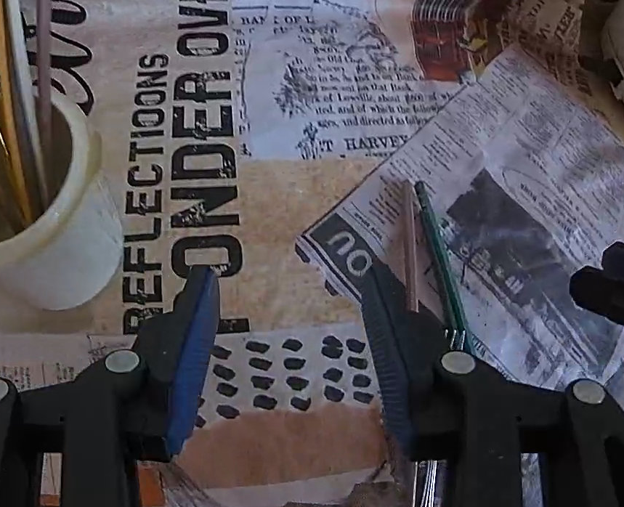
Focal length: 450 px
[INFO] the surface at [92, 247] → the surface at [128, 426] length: 15.2 cm
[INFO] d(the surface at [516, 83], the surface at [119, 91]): 34.0 cm
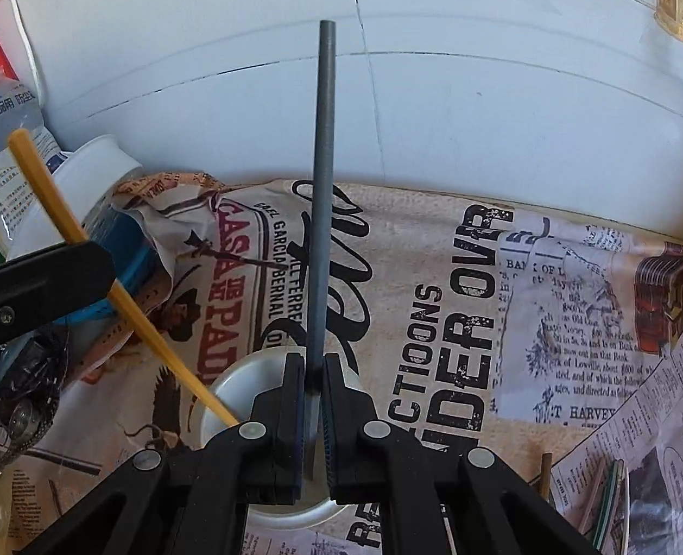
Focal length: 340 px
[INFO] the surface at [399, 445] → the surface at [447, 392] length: 17.6 cm
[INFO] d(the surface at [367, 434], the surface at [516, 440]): 19.0 cm
